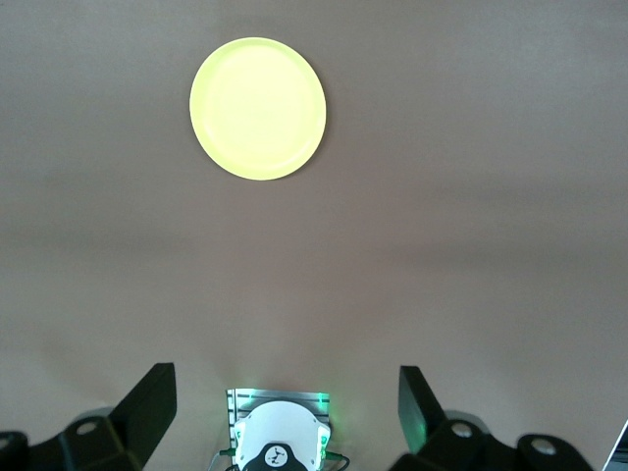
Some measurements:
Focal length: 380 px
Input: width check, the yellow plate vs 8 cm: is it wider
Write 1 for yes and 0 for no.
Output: 1
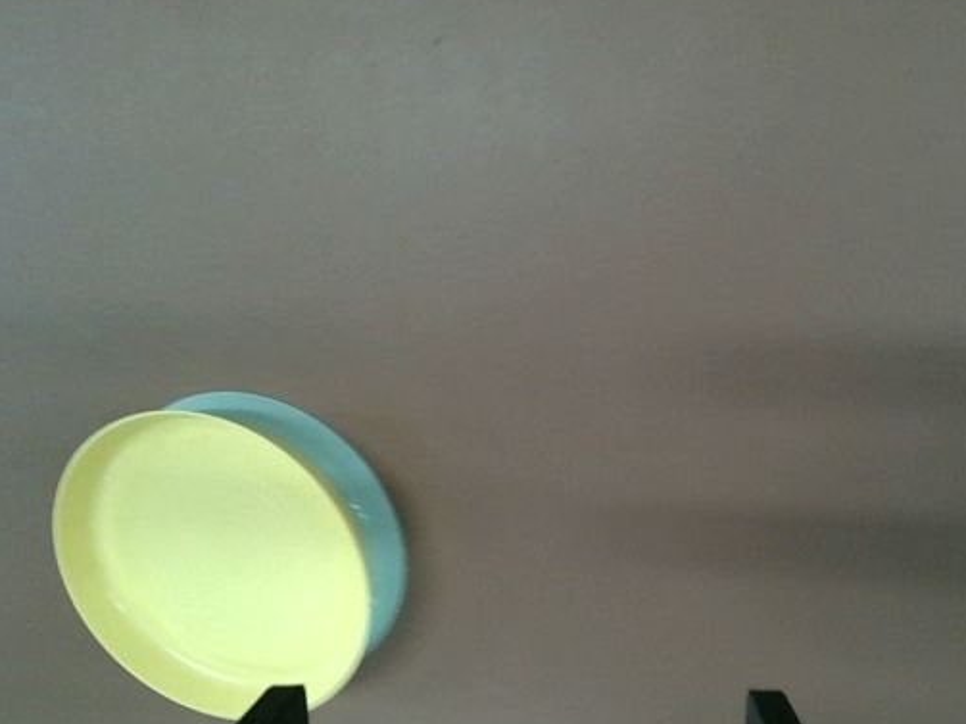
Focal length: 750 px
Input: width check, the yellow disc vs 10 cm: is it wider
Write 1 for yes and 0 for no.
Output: 1
